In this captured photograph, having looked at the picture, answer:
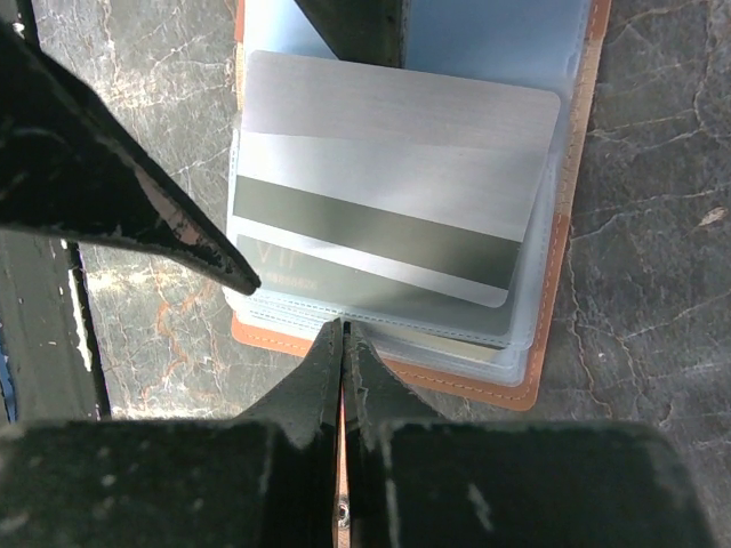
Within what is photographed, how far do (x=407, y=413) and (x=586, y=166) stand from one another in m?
0.089

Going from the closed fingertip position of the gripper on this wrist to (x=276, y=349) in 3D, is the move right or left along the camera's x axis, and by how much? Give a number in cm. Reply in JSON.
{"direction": "left", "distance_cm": 2.5}

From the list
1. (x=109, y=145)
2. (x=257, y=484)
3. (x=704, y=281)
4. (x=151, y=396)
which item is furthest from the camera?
(x=151, y=396)

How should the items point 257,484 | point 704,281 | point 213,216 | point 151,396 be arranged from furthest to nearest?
point 151,396, point 213,216, point 704,281, point 257,484

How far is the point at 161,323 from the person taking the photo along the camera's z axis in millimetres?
197

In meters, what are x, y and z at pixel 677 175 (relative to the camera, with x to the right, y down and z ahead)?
(0.078, -0.025, 0.126)

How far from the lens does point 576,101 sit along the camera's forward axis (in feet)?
0.423

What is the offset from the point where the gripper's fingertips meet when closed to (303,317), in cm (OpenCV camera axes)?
(-1.3, -0.3, 1.0)

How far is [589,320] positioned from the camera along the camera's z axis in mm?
140

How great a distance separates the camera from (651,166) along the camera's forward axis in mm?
127

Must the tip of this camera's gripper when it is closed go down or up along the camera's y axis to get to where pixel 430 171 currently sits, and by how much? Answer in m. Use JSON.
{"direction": "up", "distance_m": 0.045}

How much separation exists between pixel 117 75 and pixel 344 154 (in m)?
0.105

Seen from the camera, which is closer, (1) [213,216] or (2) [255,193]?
(2) [255,193]

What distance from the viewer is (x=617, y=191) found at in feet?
0.430

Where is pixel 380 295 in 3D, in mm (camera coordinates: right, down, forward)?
(4, 6, 147)

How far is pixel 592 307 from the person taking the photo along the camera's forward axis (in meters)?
0.139

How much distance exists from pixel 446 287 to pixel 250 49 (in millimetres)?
96

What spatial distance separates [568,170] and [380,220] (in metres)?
0.052

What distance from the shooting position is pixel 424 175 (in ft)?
0.443

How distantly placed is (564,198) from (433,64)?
0.168ft

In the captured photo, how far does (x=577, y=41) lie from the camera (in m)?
0.125

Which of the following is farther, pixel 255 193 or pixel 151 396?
pixel 151 396

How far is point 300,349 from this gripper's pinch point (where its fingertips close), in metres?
0.027

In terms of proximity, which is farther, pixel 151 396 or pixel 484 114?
pixel 151 396

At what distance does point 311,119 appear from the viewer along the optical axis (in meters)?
0.139

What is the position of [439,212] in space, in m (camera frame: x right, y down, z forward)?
(0.020, -0.017, 0.136)

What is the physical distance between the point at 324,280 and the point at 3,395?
0.200 meters
